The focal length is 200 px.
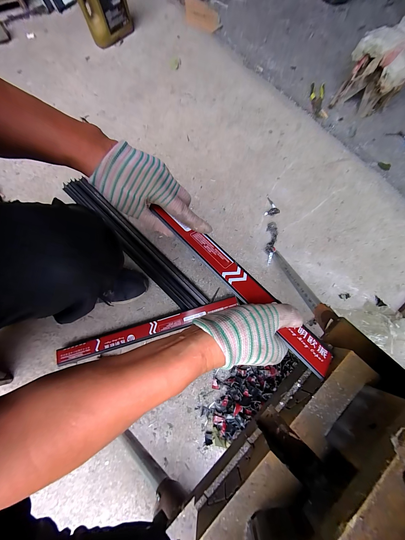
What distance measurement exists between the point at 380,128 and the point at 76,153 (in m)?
1.21

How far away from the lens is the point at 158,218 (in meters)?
0.28

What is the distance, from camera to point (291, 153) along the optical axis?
747mm

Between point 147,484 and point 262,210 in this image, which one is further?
point 262,210

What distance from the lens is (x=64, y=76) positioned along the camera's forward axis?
87.7 centimetres

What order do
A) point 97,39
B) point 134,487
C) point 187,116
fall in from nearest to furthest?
point 134,487 < point 187,116 < point 97,39

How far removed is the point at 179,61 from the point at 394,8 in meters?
1.28

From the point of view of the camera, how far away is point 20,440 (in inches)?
6.60

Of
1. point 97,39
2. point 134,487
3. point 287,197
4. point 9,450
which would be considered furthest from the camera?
point 97,39

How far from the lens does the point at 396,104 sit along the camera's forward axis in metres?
0.89

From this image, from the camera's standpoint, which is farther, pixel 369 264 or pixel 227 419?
pixel 369 264

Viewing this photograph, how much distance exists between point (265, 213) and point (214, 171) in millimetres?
250

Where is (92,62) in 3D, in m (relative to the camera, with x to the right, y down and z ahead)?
(-0.524, -0.988, 0.978)

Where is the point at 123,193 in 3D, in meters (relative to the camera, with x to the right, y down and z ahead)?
(-0.099, -0.096, 0.251)

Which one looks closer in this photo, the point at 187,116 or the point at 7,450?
the point at 7,450

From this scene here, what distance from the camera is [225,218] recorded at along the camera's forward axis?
0.69 meters

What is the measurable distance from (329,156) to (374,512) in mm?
928

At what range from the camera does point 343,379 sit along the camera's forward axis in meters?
0.21

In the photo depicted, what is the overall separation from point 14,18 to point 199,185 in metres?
1.46

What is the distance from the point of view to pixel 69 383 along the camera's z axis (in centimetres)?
19.7

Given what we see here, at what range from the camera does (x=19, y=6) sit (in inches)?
43.02

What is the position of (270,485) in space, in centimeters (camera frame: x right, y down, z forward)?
(6.9, 21.7, 18.8)

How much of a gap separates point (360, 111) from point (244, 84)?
518 mm
